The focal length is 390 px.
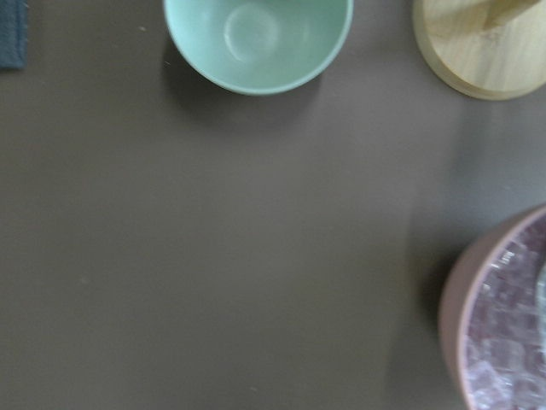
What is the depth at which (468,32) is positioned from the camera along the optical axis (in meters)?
0.34

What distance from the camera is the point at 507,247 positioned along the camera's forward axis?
28.3 cm

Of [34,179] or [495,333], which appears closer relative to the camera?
[495,333]

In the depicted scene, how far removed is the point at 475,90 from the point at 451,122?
3.3 cm

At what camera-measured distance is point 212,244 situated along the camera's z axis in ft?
1.10

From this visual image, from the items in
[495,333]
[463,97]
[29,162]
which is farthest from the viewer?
[463,97]

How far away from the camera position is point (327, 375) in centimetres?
34.1

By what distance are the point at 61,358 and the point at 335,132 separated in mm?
299

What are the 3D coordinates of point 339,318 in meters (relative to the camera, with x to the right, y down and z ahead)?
(0.057, 0.099, 0.342)

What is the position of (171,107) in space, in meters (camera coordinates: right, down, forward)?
(-0.086, -0.082, 0.334)

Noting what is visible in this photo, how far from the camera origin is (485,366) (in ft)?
0.94

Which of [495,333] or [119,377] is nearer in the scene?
[495,333]

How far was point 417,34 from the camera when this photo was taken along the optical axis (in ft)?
1.13

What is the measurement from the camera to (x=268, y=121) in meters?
0.34

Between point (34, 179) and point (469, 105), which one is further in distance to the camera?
point (469, 105)

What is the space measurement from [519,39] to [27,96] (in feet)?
1.38

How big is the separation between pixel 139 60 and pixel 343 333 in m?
0.29

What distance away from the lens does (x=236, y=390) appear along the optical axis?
336 millimetres

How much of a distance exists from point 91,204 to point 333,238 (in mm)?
206

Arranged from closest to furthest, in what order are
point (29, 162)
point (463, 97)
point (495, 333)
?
point (495, 333), point (29, 162), point (463, 97)

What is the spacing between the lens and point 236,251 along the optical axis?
0.34 metres

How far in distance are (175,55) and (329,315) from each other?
0.26 metres

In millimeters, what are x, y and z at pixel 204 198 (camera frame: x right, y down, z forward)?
(-59, -4, 335)
